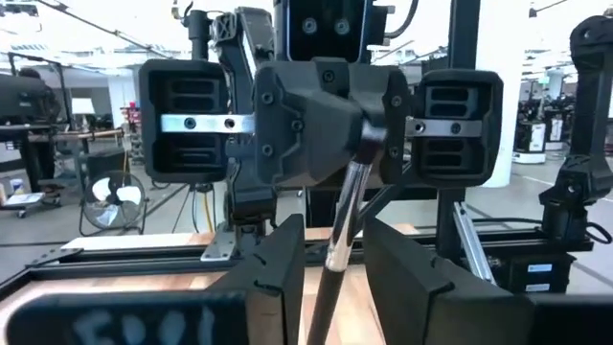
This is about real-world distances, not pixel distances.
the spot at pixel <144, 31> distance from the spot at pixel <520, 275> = 5.1 metres
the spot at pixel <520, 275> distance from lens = 0.6 metres
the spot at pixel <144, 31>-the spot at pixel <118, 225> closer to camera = the spot at pixel <118, 225>
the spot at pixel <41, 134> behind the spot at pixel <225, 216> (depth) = 3.0 metres
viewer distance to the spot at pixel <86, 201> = 2.9 metres
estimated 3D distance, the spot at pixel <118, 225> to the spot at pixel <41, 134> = 1.9 metres
